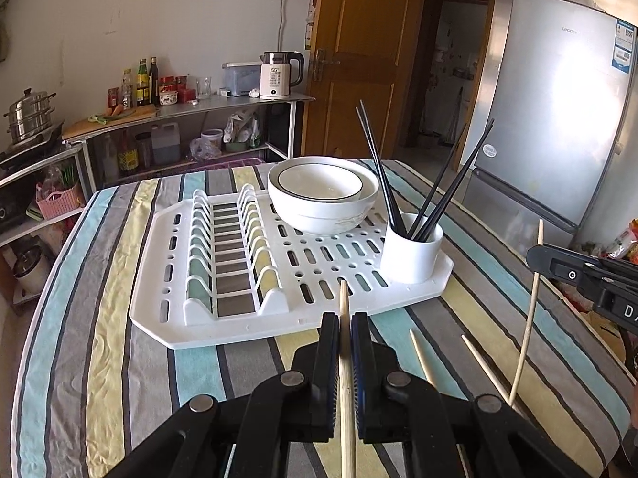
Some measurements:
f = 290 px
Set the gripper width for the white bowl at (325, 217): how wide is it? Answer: roughly 13.9 centimeters
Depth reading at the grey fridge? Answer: roughly 70.7 centimeters
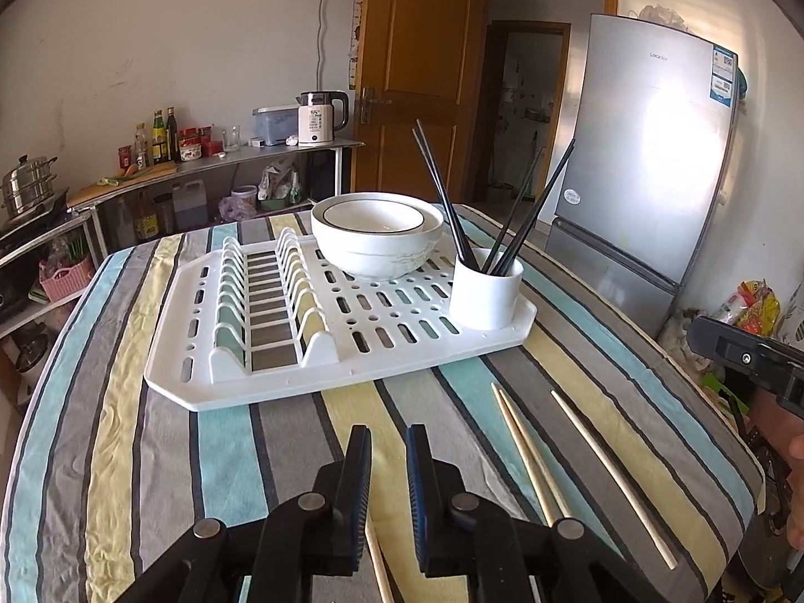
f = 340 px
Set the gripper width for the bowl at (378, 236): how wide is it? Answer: roughly 13.5 centimeters
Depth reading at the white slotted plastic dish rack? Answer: roughly 32.3 centimeters
